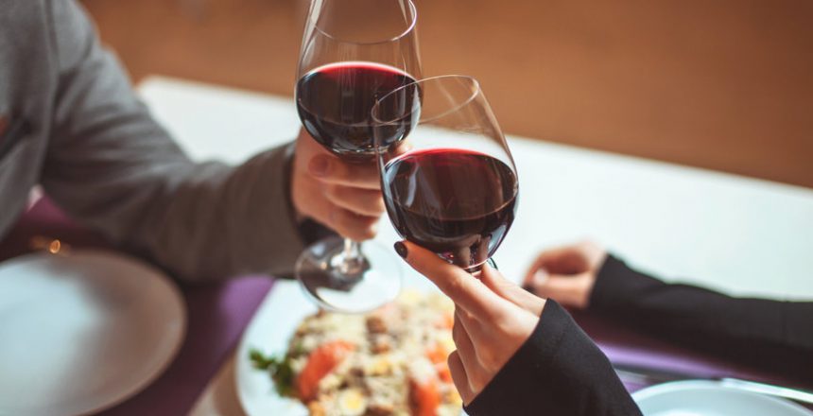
Along the viewing direction, how far away is the tomato piece seen at (320, 367), in inches? Digits only. -> 32.3
From the camera's point of view, is the wine glass seen at (445, 168) more than 10in away? -> Yes
Quick check: how far is the wine glass seen at (445, 168) from the tomato piece seen at (320, 367), in inches? Digits only. -> 9.1
From the camera, how far is the spot at pixel (472, 121), in inches? Digits only. -> 26.0
